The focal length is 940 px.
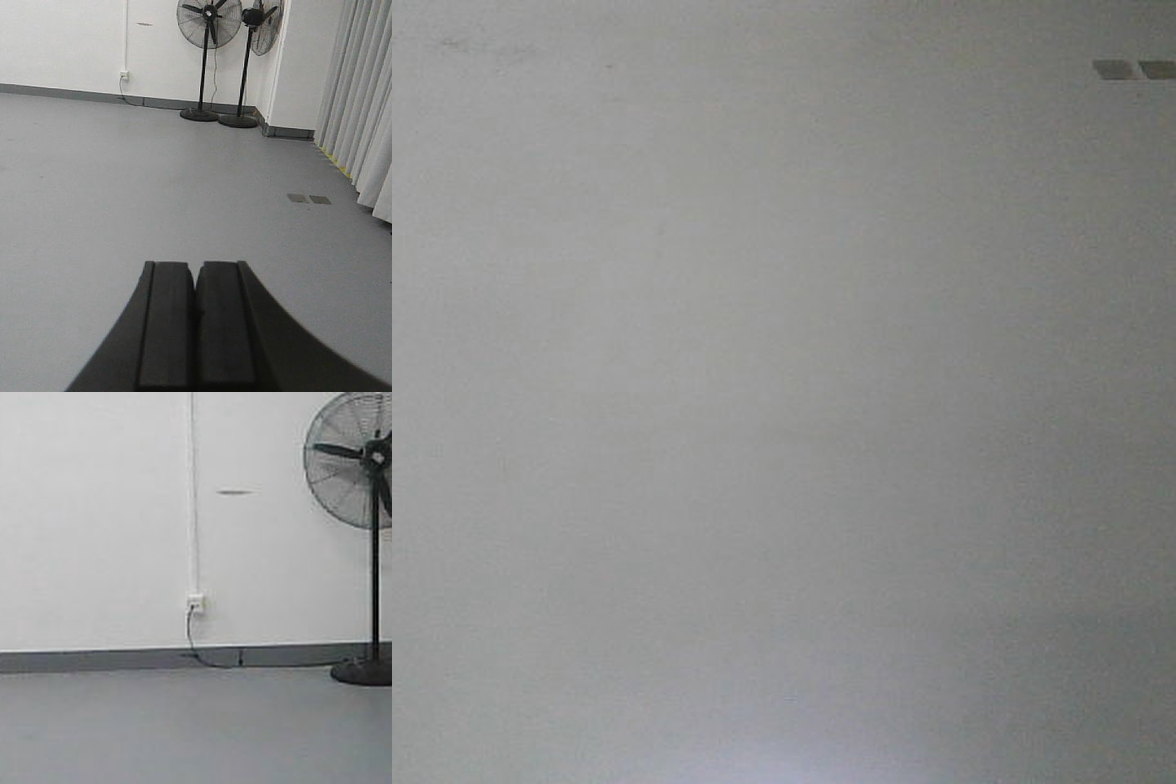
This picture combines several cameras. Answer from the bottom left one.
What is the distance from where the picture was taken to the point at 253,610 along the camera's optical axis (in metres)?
4.288

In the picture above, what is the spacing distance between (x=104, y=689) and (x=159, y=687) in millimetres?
226

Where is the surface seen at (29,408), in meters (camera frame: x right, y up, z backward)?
(-0.689, 0.754, -4.213)

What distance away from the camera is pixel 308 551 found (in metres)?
4.231

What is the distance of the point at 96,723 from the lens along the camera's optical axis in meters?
3.538

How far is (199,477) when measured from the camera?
13.826 feet

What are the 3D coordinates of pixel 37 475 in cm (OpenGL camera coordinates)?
(-66.9, 47.9, -425.6)

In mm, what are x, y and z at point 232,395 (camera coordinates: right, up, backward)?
(159, 828, -4148)

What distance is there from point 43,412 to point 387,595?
66.13 inches

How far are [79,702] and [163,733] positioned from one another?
58.1 centimetres

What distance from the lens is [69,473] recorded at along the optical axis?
424.6 cm

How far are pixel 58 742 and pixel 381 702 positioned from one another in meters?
1.232

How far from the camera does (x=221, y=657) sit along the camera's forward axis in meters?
4.325

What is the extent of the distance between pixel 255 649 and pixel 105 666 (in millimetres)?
672

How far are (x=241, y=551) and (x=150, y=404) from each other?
73.7 cm

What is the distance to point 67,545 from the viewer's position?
169.11 inches

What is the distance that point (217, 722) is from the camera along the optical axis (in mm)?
3494

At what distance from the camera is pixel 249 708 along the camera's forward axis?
142.70 inches
